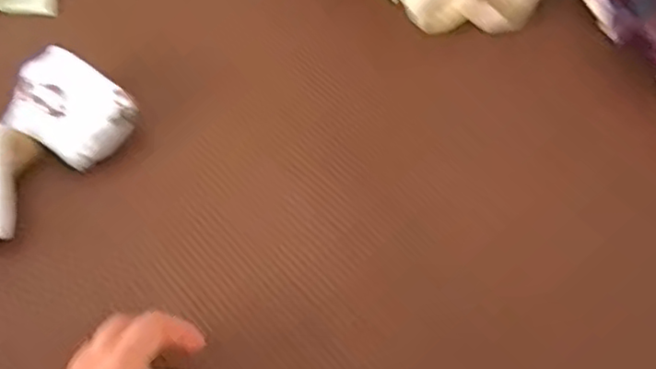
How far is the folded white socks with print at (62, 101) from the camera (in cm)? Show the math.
Edges: (19, 71), (126, 141)
Real span ≈ 10.4 cm
Span in the image = sqrt((126 - 19)^2 + (141 - 71)^2) = 128 px
Focal length ≈ 650 px
Depth = focal length * real span / span in the image = 650 * 10.4 / 128 = 52.8 cm
